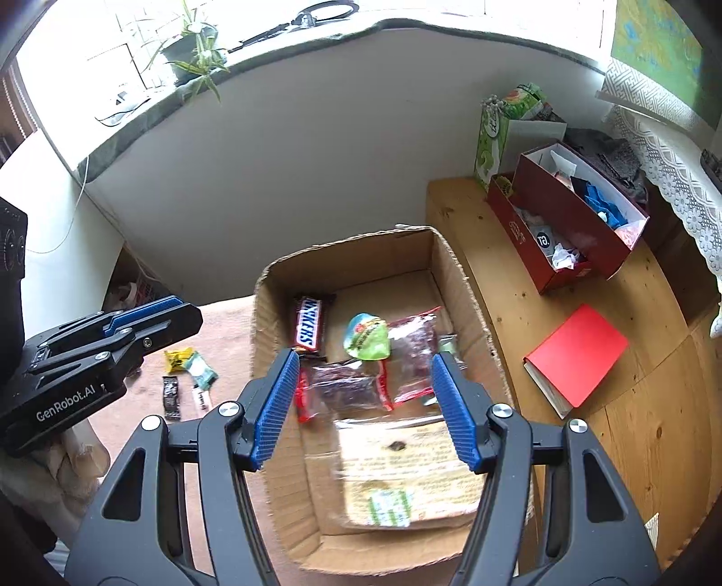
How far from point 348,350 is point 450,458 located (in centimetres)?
12.3

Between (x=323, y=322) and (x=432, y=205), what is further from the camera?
(x=432, y=205)

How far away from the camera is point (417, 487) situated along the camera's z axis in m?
0.152

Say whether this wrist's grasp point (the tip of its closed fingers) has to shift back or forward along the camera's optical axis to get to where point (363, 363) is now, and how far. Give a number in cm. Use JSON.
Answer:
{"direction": "forward", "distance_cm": 9.5}

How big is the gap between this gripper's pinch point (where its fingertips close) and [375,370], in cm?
10.1

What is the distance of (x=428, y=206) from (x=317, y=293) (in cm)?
59.8

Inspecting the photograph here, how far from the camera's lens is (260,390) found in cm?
8.5

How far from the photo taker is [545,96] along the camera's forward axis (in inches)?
16.93

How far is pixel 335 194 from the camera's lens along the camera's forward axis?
2.373 feet

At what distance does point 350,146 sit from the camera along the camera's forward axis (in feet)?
1.987

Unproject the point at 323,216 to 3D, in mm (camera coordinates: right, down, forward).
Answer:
(-111, -199, 782)

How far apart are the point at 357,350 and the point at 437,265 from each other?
0.355 feet

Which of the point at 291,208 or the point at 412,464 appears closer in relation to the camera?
the point at 412,464

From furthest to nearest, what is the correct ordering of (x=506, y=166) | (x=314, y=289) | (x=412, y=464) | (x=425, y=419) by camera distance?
1. (x=506, y=166)
2. (x=314, y=289)
3. (x=425, y=419)
4. (x=412, y=464)

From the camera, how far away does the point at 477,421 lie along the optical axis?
0.070m

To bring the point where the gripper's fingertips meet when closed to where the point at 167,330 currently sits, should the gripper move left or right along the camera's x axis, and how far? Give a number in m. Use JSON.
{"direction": "left", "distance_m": 0.100}

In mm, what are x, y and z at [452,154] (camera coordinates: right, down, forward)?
(242, -351, 662)

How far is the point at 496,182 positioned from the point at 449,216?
0.490 ft

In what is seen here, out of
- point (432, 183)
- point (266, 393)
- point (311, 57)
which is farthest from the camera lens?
point (432, 183)

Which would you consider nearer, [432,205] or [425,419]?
[425,419]

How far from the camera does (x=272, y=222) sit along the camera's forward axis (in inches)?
30.00

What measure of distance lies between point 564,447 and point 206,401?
0.303 metres

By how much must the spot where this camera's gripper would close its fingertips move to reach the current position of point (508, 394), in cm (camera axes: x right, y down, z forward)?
(9.7, 3.7, 2.8)

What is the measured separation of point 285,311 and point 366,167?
20.37 inches

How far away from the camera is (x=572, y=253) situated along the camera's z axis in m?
0.463

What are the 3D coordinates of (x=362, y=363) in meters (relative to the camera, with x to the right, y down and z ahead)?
(0.000, 0.065, 0.223)

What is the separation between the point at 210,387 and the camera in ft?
0.831
